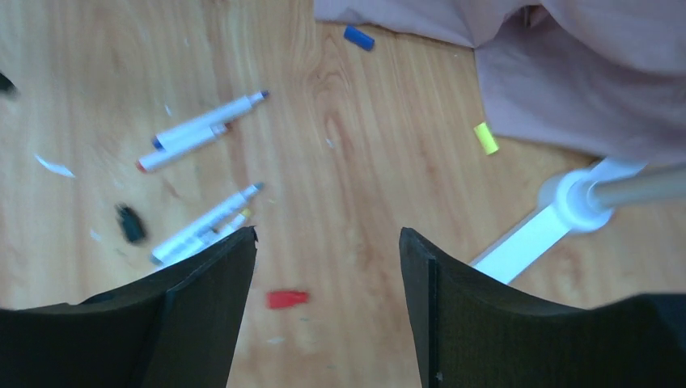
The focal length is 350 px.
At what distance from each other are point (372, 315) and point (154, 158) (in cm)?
23.5

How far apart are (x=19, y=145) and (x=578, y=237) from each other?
1.702 feet

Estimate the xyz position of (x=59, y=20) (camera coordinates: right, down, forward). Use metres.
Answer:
(-0.263, -0.161, 0.323)

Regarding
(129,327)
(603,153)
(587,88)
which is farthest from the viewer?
(587,88)

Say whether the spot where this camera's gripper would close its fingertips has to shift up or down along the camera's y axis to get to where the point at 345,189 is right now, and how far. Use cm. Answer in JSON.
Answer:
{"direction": "up", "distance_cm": 2.2}

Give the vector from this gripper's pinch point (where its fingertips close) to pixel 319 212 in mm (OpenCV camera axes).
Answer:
(-13, -1, 167)

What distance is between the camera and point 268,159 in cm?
32.0

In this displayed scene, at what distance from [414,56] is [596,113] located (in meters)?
0.191

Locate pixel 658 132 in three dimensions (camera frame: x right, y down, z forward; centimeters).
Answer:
(28.8, -5.3, 31.1)

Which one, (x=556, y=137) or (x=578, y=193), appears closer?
(x=578, y=193)

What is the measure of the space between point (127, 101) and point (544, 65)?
414 mm

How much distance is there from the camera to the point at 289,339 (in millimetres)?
294

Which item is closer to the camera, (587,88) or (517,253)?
(517,253)

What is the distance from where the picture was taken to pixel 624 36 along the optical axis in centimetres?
24.7

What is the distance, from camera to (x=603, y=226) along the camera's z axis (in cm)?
34.1

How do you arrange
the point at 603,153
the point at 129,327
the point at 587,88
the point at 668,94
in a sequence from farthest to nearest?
the point at 587,88 > the point at 603,153 > the point at 668,94 > the point at 129,327

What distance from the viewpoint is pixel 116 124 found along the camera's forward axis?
0.311 meters

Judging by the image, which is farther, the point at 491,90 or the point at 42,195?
the point at 491,90

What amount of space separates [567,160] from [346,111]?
229 millimetres

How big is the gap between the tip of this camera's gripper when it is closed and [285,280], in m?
0.168

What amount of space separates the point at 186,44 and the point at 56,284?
23.9cm

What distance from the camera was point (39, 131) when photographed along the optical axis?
0.996ft

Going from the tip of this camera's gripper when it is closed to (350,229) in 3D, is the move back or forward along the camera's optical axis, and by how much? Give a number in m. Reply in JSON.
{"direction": "forward", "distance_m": 0.167}

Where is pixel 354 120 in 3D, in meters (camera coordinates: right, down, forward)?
(0.014, -0.068, 0.335)

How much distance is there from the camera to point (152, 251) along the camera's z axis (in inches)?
11.57

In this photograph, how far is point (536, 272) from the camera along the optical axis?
326 mm

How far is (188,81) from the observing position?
1.068 feet
